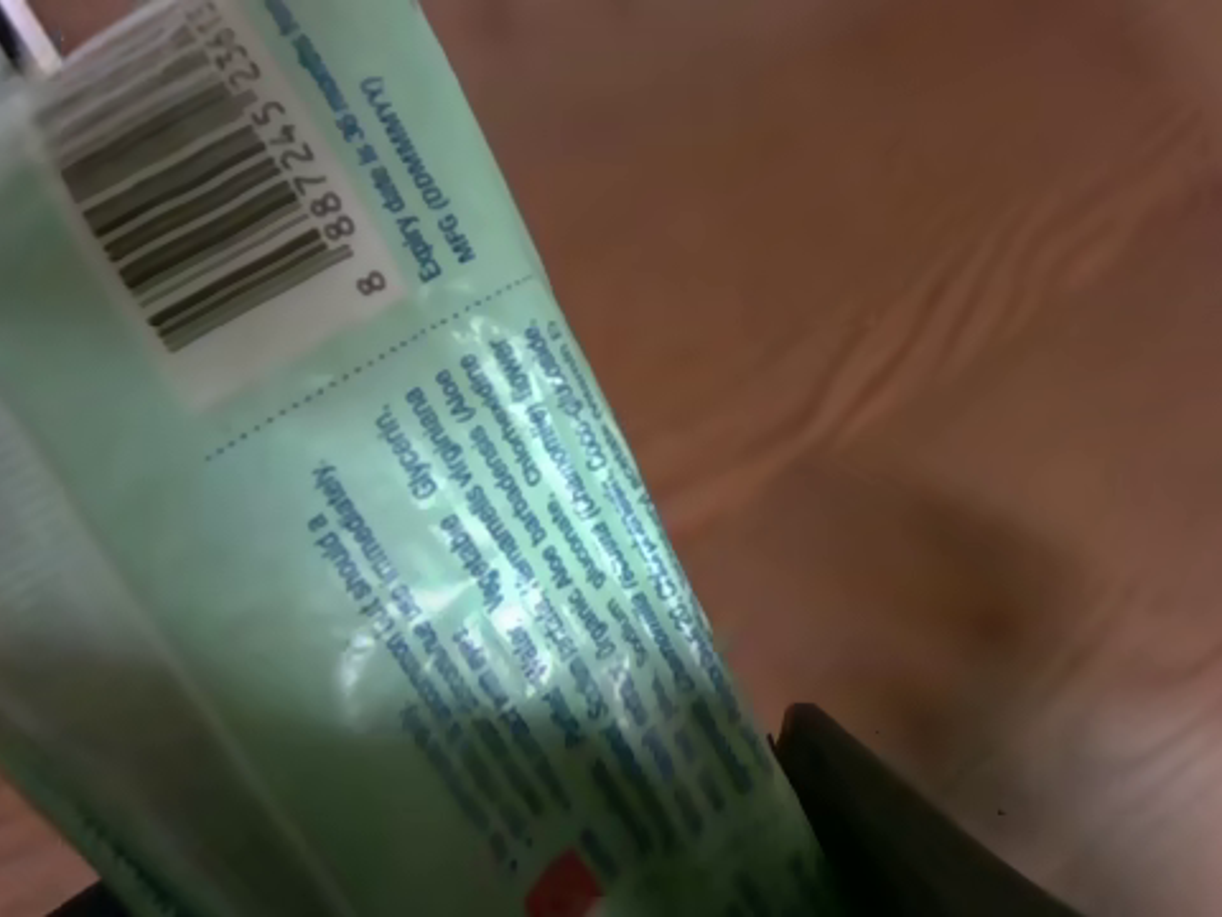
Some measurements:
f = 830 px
1. Cutting away the image from the top down, is the black barcode gone before the green packet near [184, 459]?
yes
2. If a scanner read this picture from top to bottom, which of the black barcode or the green packet near [184, 459] would get scanned first?
the black barcode
